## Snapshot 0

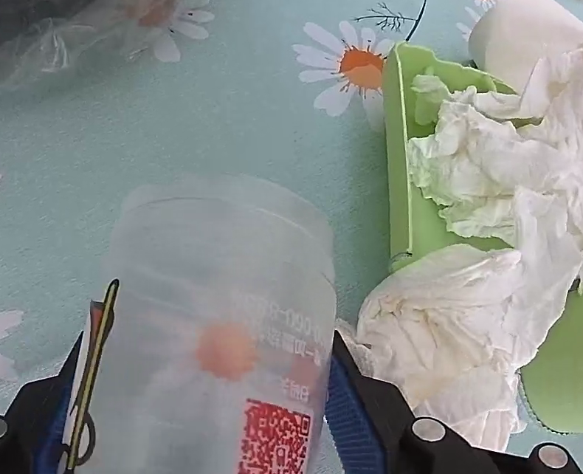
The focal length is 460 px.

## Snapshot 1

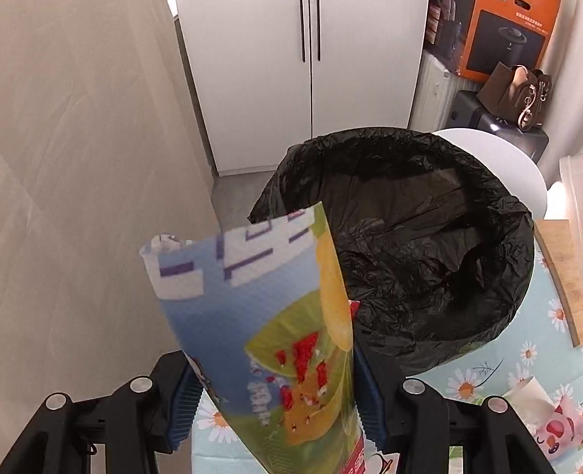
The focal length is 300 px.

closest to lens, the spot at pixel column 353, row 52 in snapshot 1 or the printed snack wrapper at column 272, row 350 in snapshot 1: printed snack wrapper at column 272, row 350 in snapshot 1
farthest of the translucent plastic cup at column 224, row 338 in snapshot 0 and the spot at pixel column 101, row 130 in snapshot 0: spot at pixel column 101, row 130 in snapshot 0
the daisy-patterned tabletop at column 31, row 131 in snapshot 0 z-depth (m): 0.15
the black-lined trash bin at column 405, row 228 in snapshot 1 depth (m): 0.39
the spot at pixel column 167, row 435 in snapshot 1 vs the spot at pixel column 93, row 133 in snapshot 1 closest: spot at pixel column 167, row 435 in snapshot 1
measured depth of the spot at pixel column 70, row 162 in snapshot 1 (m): 0.38
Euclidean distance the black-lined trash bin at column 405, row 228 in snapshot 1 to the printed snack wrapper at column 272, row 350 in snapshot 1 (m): 0.37
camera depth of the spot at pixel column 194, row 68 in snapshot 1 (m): 1.07
